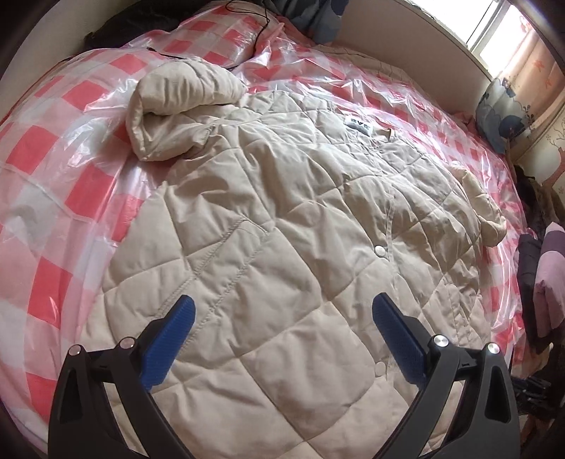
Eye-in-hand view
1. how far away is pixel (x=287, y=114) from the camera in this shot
12.2 inches
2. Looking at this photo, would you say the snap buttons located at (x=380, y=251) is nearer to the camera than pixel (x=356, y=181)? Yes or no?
yes
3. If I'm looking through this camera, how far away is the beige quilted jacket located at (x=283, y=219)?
7.9 inches
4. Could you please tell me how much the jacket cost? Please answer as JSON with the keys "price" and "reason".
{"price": null, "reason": "I can't tell the jacket's price from the photo."}
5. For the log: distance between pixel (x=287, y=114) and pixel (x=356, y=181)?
6.4 inches
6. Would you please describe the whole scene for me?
A beige quilted jacket is spread out over a shiny red and white checked sheet, with dark gripper fingers with blue pads reaching in from the bottom of the view. Patterned fabric and a bright window can be seen towards the top right, and some folded cloth lies at the right edge.
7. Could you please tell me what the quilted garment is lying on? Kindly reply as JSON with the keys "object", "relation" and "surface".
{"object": "quilted garment", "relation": "on", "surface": "red and white checked sheet"}
